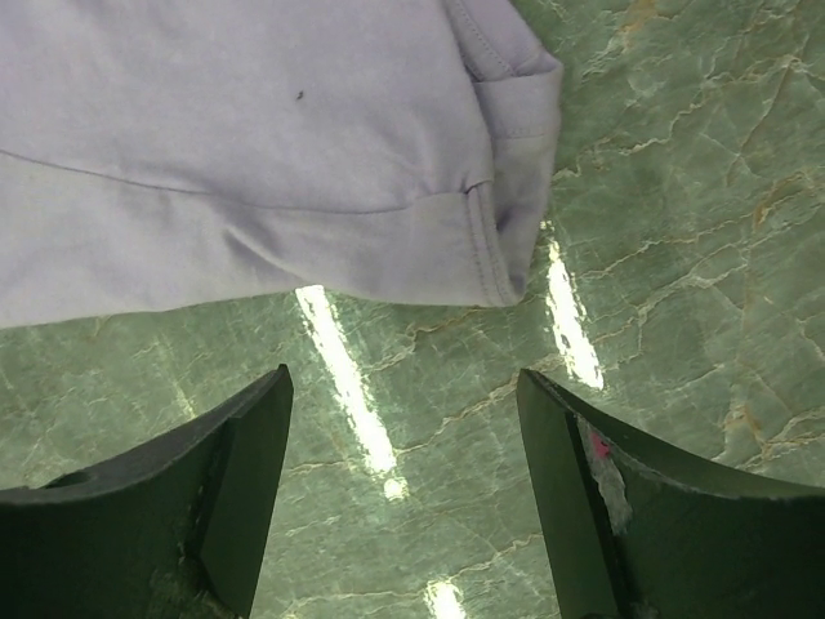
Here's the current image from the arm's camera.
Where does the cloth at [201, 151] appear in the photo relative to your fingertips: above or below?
In the photo, the cloth at [201, 151] is above the fingertips.
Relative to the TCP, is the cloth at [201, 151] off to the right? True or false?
False.
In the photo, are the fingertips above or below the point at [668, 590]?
The fingertips appear above the point at [668, 590] in the photo.
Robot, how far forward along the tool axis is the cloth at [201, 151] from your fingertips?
Something like 105 mm.
